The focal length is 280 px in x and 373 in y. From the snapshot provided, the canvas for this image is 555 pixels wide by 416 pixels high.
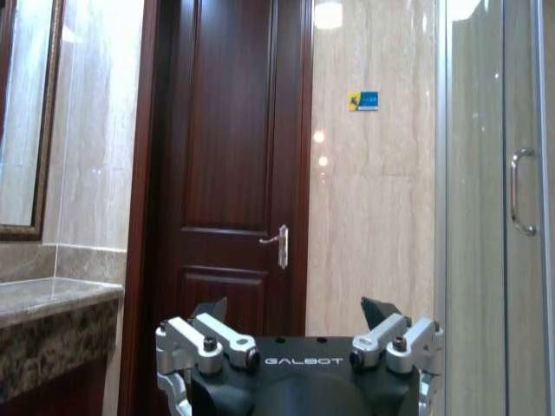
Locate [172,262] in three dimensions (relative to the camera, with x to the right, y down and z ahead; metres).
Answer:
(-0.521, 0.182, 1.356)

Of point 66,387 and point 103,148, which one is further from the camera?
point 103,148

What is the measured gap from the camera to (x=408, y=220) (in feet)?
3.72

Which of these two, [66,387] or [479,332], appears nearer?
[479,332]

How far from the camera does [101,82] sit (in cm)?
138.5

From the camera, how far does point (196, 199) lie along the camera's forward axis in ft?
4.49

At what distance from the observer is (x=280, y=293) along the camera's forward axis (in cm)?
127.4

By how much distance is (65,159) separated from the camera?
1.38m

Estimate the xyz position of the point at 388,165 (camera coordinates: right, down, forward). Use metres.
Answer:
(0.447, -0.143, 1.166)

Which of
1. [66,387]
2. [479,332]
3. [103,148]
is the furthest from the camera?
[103,148]

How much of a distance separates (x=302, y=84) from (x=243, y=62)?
36.2cm

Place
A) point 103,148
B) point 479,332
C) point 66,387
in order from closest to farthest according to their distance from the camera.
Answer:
point 479,332 < point 66,387 < point 103,148

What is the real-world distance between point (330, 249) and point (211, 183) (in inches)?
24.43

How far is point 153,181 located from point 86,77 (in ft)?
1.77

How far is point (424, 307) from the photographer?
1.10m

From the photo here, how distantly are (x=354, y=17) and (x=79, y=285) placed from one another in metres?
1.48

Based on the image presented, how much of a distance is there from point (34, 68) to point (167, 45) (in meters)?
0.69

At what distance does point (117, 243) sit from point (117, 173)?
24.7 cm

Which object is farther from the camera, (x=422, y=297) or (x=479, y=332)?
(x=422, y=297)

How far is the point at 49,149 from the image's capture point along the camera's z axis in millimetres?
1273

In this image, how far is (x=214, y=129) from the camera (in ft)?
4.56

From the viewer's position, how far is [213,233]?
1341 millimetres

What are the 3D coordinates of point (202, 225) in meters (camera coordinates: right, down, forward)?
(-0.373, 0.050, 1.353)
